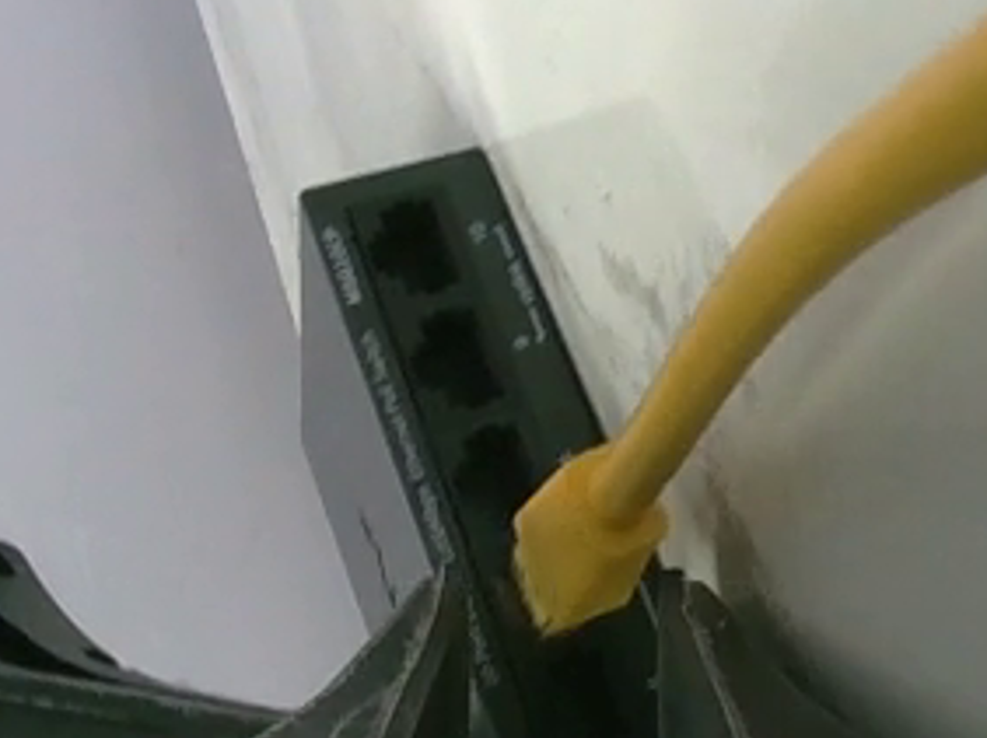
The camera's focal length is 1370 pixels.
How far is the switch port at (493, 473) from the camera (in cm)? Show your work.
Physical size ≈ 1.1 cm
Edge pixels: (493, 428), (493, 515)
Size in pixels = 515 - 428 = 87 px
Distance from the camera = focal length * physical size / size in pixels = 1370 * 1.1 / 87 = 17.3 cm
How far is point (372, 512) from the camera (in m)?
0.189
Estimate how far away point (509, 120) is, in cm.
16.7
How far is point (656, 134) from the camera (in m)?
0.127
